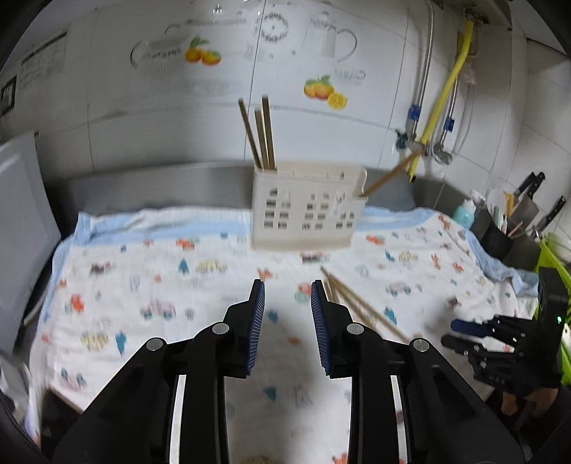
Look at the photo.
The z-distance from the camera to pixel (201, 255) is 0.345 m.
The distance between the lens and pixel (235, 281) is 0.315 m.
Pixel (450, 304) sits 0.313 m from the camera.
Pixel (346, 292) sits 0.321 m from the camera.
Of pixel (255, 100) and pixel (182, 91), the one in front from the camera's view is pixel (182, 91).
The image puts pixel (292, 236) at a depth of 0.370 m.
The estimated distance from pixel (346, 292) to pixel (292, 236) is 0.127 m.
